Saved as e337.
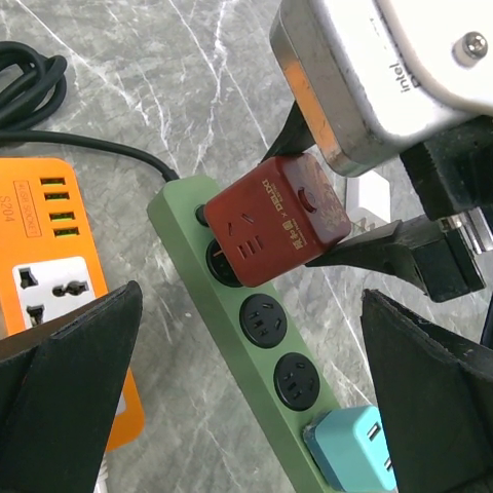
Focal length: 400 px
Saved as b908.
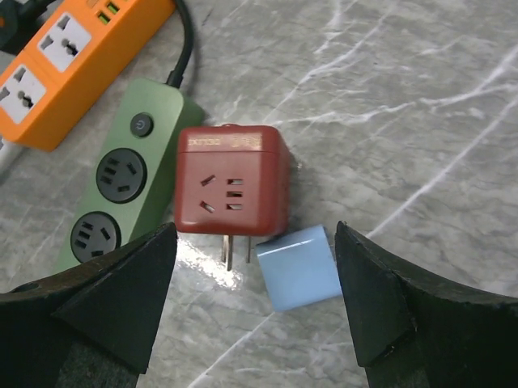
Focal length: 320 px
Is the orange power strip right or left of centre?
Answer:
left
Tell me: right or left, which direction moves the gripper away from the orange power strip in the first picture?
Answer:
right
